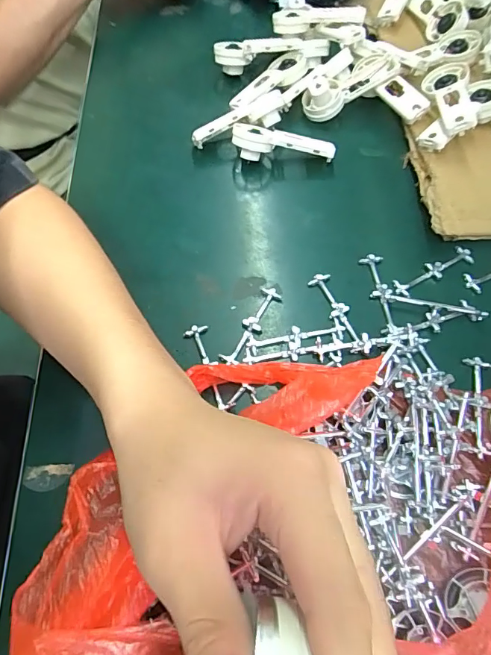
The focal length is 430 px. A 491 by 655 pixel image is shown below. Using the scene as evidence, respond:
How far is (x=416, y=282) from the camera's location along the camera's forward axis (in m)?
0.34

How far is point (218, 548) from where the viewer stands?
0.458 ft

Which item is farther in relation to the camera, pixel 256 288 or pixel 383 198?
pixel 383 198

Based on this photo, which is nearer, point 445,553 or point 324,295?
point 445,553

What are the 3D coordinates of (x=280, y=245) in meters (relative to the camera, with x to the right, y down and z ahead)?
(0.030, -0.068, 0.361)

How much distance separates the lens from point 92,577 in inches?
7.58

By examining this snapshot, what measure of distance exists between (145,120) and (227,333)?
0.902ft

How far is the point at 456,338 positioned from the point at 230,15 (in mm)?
491

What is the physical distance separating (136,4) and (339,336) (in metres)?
0.50

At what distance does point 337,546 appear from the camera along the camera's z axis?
0.424 ft

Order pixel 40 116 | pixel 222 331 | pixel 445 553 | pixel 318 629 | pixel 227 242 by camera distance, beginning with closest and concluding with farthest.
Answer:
pixel 318 629 < pixel 445 553 < pixel 222 331 < pixel 227 242 < pixel 40 116

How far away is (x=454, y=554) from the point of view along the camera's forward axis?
25.1 centimetres

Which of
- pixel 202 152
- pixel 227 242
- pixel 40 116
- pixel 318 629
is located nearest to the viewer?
pixel 318 629

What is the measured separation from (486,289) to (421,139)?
0.15m

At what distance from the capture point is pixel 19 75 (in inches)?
19.38

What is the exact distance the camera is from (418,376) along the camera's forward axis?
0.970 feet

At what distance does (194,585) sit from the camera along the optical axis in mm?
134

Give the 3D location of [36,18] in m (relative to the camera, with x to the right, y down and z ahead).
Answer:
(-0.225, -0.332, 0.465)

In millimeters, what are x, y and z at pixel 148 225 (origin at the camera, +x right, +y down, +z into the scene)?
(-84, -89, 378)

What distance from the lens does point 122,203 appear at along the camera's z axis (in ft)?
1.29

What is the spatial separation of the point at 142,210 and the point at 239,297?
128 mm

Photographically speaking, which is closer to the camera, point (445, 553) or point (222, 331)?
point (445, 553)

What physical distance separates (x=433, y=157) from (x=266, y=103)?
0.16m
